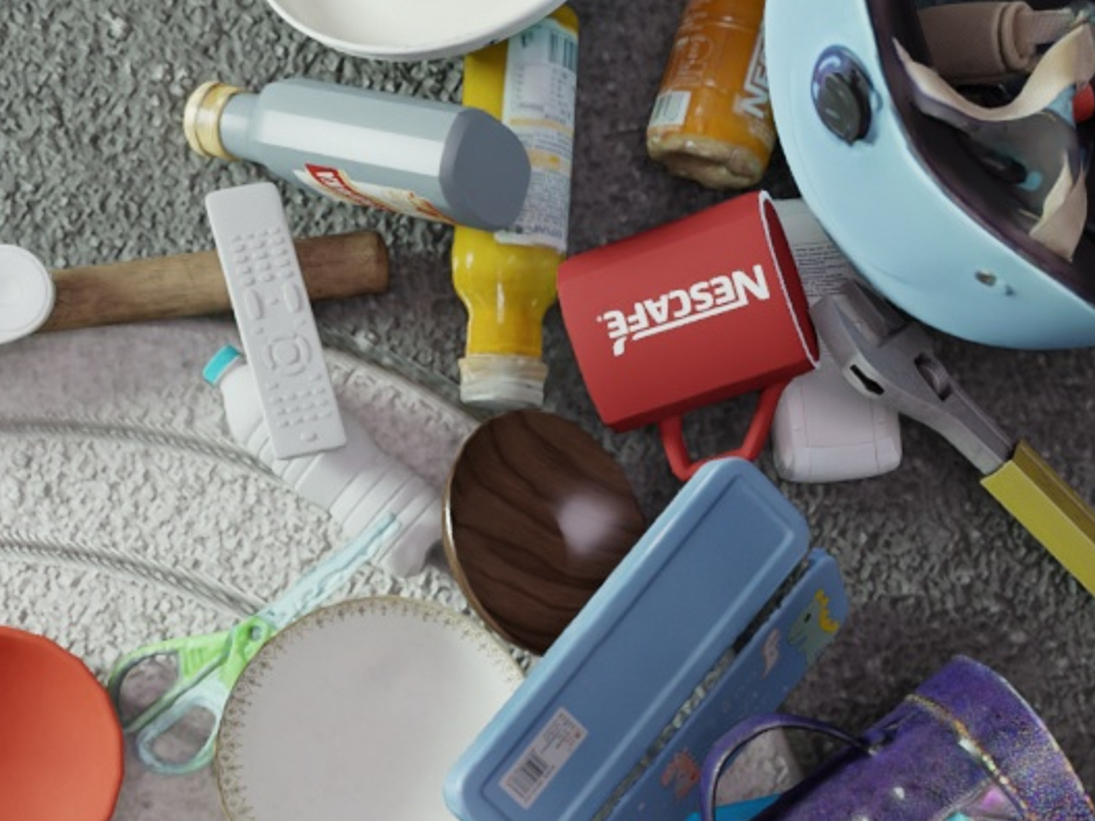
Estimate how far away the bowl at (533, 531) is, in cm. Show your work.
Edge pixels: (597, 439), (464, 597)
True size parallel to the image plane ≈ 9.5 cm
Size in the image = √((597 - 464)² + (597 - 439)²) = 207 px
Focal length ≈ 1900 px
Depth = focal length × true size / size in the image = 1900 × 9.5 / 207 = 87.2 cm
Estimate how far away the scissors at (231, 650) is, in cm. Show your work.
Edge pixels: (107, 689), (401, 526)
True size parallel to the image plane ≈ 15.4 cm
Size in the image = √((401 - 107)² + (689 - 526)²) = 336 px
Depth = focal length × true size / size in the image = 1900 × 15.4 / 336 = 87.1 cm
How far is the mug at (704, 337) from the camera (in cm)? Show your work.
Edge pixels: (667, 223), (754, 460)
True size parallel to the image plane ≈ 11.5 cm
Size in the image = √((754 - 667)² + (460 - 223)²) = 252 px
Depth = focal length × true size / size in the image = 1900 × 11.5 / 252 = 86.7 cm
